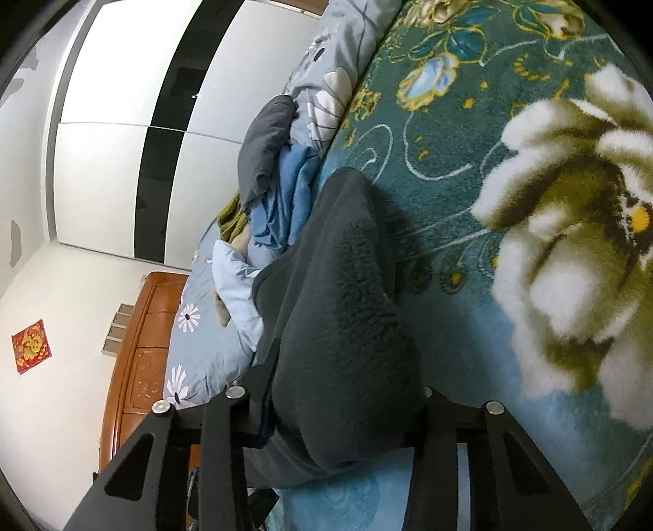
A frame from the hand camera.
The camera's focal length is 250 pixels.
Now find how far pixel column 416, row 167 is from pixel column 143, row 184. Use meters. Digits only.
1.909
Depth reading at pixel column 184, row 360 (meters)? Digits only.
0.822
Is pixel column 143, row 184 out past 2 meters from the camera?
No
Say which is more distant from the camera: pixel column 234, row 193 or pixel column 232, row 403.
pixel column 234, row 193
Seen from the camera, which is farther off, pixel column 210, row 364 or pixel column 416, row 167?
pixel column 210, row 364
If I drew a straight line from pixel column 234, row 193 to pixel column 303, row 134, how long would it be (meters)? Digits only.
1.438
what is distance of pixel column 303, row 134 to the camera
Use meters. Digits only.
0.351
